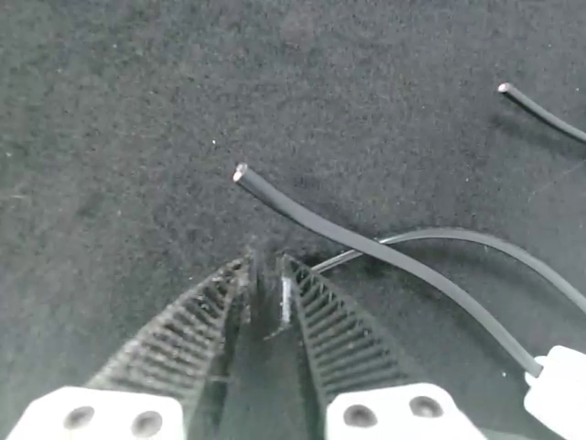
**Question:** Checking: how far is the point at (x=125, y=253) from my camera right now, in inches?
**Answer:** Around 4.9 in

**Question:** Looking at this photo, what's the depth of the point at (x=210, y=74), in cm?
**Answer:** Around 13.2 cm

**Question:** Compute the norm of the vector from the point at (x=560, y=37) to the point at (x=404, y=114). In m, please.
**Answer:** Around 0.079 m

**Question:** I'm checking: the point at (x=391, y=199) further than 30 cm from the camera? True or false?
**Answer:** False

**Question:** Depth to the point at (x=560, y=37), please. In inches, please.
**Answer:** Around 6.6 in

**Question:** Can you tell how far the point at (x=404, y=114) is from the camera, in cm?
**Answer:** Around 14.9 cm

